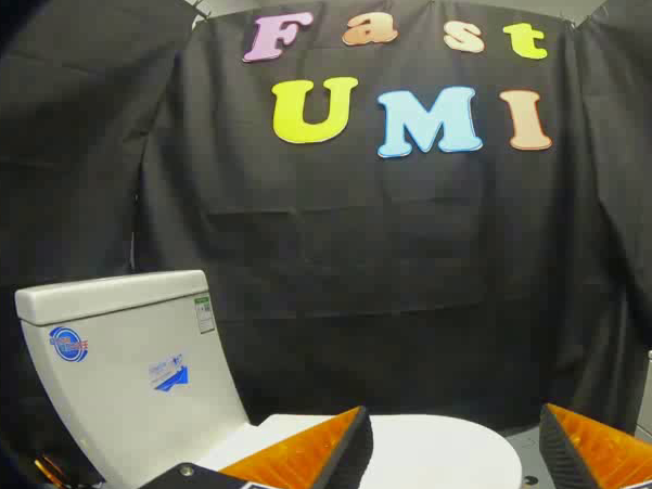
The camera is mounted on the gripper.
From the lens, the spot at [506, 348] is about 41.1 in away.
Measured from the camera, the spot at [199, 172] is 48.9 in away.
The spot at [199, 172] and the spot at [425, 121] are 33.9 in apart.
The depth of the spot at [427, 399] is 41.6 in.
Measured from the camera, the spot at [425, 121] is 48.0 in away.
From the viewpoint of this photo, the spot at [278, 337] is 44.8 in away.
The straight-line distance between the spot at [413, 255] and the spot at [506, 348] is 19.3 in.
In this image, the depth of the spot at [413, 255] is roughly 44.6 in.
